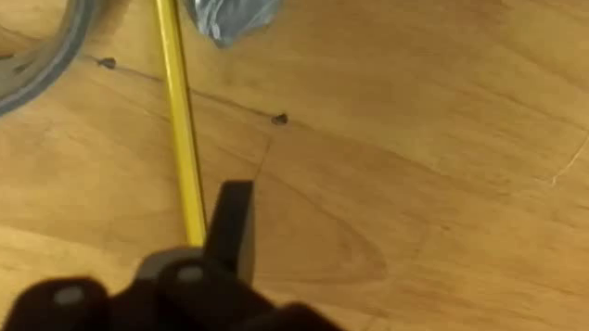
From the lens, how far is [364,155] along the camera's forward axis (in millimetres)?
274

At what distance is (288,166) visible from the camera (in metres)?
0.271

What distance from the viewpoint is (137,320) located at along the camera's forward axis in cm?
11.5

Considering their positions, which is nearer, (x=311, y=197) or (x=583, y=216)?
(x=311, y=197)

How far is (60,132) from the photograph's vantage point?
25.3 cm

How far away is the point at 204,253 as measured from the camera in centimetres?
12.6

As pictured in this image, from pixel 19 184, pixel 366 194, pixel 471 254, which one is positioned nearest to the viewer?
pixel 19 184

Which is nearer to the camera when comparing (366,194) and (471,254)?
(366,194)

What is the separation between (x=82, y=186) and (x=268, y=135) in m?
0.074

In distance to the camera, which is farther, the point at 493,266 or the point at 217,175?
the point at 493,266

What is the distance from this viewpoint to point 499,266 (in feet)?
1.008

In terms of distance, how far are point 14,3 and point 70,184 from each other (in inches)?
2.77

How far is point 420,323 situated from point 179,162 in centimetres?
13.5

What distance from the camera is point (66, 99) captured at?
24.8cm

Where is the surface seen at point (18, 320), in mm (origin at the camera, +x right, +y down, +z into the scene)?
(-41, 23, 105)

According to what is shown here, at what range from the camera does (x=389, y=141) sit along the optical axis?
10.75 inches

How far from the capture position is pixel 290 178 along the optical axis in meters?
0.274

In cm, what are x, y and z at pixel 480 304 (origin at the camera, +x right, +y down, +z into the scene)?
(8.5, 6.3, 31.5)

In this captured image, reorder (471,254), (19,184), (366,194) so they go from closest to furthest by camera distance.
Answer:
(19,184)
(366,194)
(471,254)

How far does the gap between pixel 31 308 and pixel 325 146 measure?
0.174m

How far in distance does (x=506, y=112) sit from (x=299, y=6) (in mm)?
98

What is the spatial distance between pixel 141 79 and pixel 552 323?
0.726 ft

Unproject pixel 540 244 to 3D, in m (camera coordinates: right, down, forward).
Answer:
(0.110, 0.035, 0.306)
